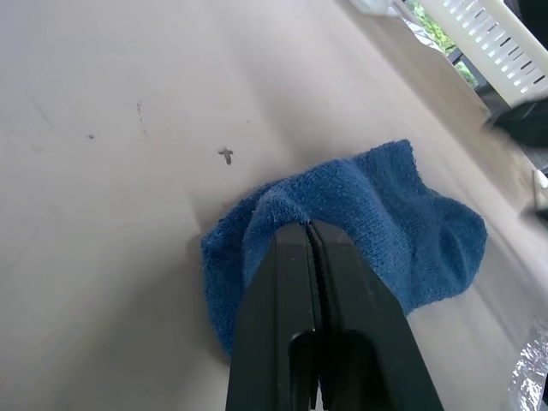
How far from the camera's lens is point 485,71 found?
0.320 meters

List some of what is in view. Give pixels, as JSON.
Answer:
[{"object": "cloth", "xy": [385, 215]}]

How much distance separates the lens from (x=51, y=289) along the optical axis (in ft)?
0.263

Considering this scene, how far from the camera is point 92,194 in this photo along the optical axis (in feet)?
0.321

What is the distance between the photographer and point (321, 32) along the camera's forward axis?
27.0 centimetres

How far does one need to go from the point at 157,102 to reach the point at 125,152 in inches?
1.17

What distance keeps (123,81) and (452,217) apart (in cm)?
17.7

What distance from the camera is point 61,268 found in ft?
0.275

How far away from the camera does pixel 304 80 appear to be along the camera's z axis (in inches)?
8.18

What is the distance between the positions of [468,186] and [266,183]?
234 mm

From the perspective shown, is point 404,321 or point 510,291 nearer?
point 404,321

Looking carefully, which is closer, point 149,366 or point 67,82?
point 149,366

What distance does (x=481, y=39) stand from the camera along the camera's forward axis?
30.8 cm

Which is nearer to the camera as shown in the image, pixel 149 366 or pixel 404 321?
pixel 404 321

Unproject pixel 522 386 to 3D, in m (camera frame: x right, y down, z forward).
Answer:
(0.132, 0.096, 0.176)

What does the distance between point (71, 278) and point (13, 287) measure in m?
0.012

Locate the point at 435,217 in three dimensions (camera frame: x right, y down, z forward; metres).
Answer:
(0.087, 0.007, 0.181)

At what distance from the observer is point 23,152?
93mm
